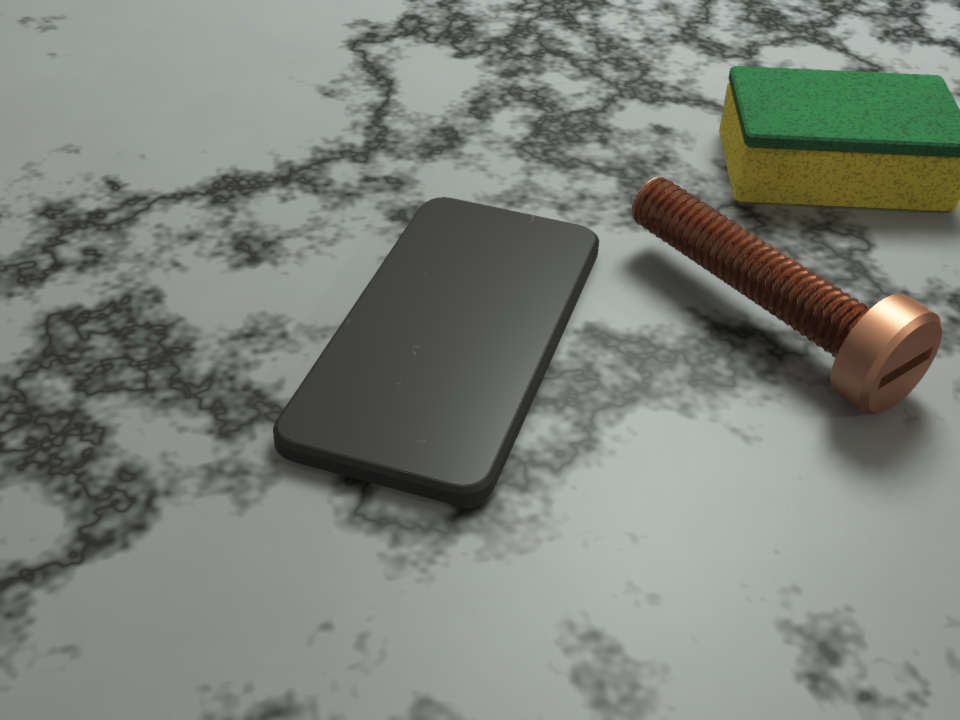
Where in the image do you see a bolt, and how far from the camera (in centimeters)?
(802, 299), 40.1 centimeters

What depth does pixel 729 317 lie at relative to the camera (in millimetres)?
432

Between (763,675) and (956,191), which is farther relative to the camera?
(956,191)

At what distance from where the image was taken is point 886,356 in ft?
1.217

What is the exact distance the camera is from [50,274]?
1.438 feet

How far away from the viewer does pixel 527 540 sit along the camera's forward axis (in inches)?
13.80

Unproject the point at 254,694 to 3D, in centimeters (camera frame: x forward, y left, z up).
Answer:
(30.9, 5.7, -8.4)

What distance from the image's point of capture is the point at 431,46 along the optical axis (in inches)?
22.95

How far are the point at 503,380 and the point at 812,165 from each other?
0.551 feet

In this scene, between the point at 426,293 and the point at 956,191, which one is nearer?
the point at 426,293

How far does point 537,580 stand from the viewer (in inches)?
13.37

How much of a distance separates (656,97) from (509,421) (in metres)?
0.234

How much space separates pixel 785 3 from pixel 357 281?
319 millimetres

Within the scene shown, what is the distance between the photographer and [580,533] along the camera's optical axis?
0.353 metres

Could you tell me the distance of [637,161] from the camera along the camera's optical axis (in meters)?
0.509

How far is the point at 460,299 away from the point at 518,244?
0.129 feet

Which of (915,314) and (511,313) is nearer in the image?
(915,314)

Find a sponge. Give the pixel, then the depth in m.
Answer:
[841, 139], 0.466 m

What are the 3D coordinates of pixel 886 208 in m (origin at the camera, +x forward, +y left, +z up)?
(0.485, -0.161, 0.060)
